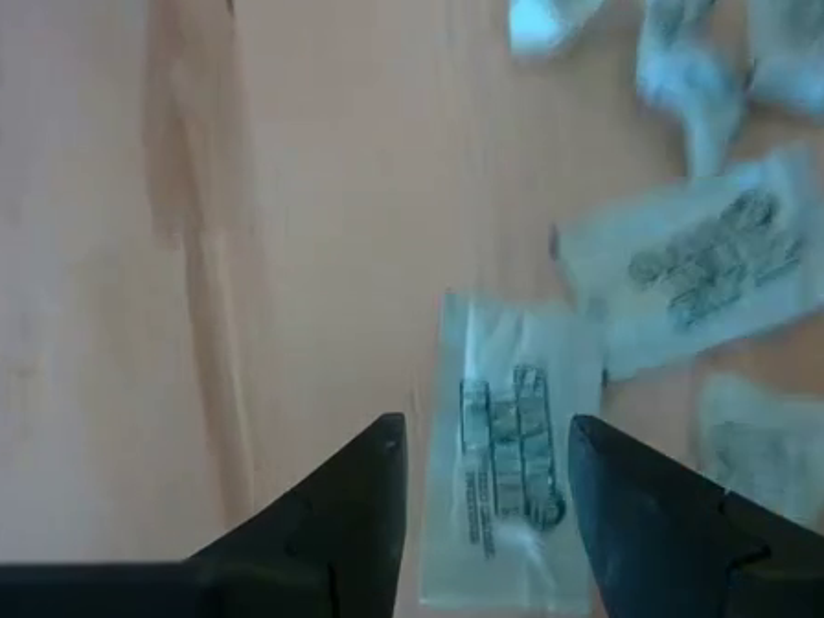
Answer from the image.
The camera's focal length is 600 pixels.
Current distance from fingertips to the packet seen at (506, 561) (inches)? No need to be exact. 1 inch.
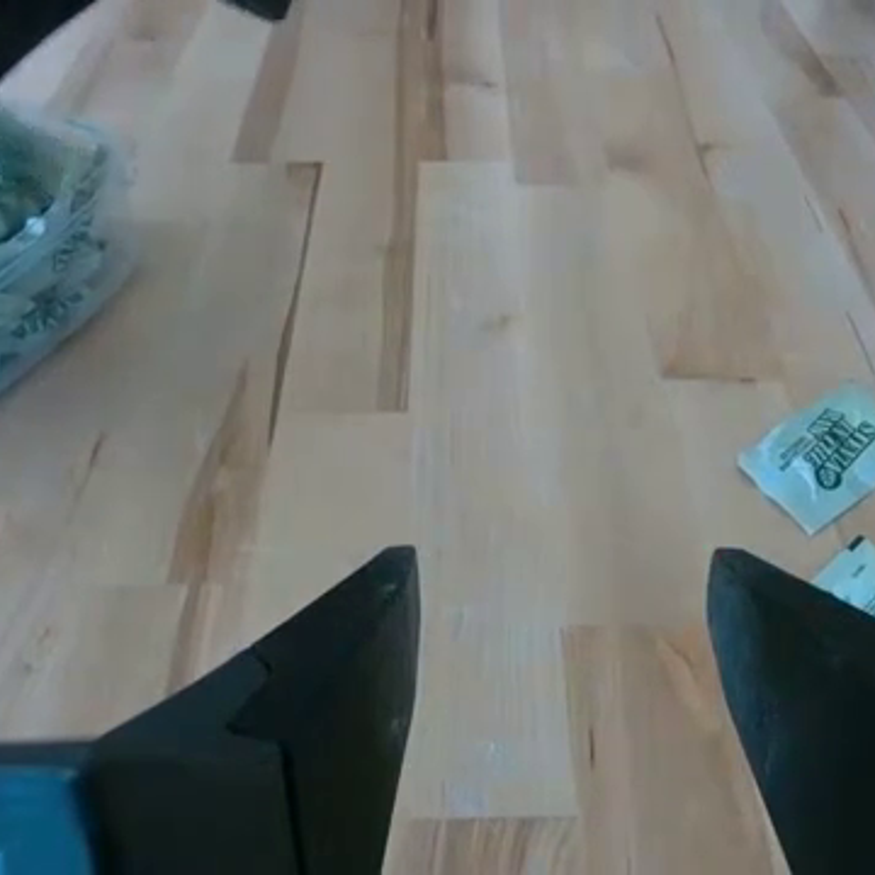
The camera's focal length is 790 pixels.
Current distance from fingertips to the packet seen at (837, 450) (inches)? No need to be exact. 7 inches.
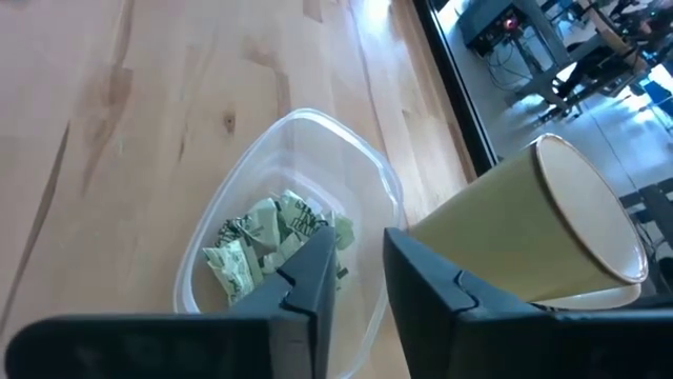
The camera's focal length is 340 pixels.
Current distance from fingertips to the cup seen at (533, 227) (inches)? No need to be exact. 5 inches.
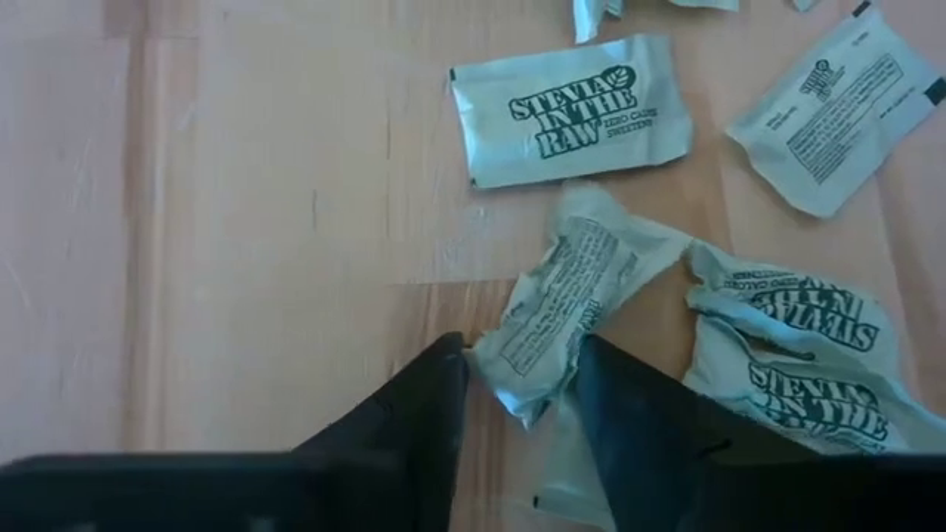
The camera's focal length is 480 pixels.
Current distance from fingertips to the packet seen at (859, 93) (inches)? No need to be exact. 5 inches.
